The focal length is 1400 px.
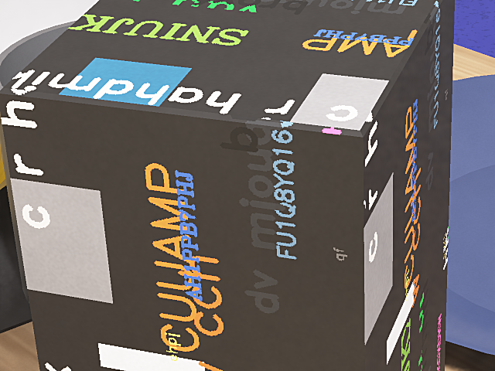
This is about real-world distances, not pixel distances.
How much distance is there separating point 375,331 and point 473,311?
0.837 feet

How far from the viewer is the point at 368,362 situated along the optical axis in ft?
0.847

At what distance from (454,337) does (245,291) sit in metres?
0.225

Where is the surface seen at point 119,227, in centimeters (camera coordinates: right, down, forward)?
(-2.4, 0.8, 25.9)

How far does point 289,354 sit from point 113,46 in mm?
67

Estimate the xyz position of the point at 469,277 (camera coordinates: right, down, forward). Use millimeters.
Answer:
(84, 35, 531)

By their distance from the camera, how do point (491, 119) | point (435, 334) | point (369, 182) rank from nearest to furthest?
point (369, 182) → point (435, 334) → point (491, 119)

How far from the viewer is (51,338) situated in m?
0.279

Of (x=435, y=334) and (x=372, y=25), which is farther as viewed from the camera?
(x=435, y=334)

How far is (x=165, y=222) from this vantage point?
10.04 inches

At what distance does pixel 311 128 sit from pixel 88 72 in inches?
1.85

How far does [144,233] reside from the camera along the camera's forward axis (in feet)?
0.846

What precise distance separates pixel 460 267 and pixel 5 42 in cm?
27.9

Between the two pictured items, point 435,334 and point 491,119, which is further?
point 491,119

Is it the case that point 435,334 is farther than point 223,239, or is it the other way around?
point 435,334

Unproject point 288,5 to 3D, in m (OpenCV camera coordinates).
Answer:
(0.008, -0.036, 0.280)

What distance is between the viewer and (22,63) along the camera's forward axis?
529 mm

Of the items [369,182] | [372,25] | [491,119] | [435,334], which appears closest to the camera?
[369,182]

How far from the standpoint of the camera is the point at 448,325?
1.584 feet

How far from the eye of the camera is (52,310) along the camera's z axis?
0.903 ft

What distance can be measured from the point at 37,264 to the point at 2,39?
449mm

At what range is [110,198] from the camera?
25.6cm

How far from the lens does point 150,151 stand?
0.248 metres
